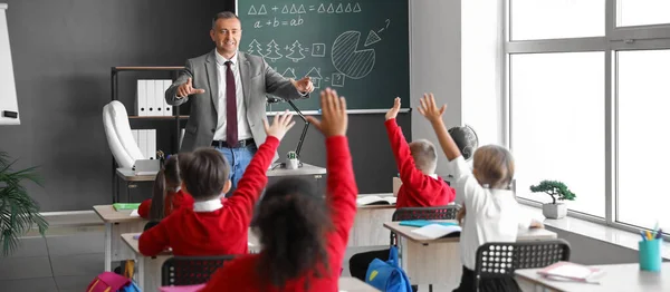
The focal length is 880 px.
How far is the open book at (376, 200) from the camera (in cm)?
523.4
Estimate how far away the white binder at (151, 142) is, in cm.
804.7
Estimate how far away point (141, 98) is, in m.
8.062
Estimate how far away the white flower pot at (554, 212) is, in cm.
578.9
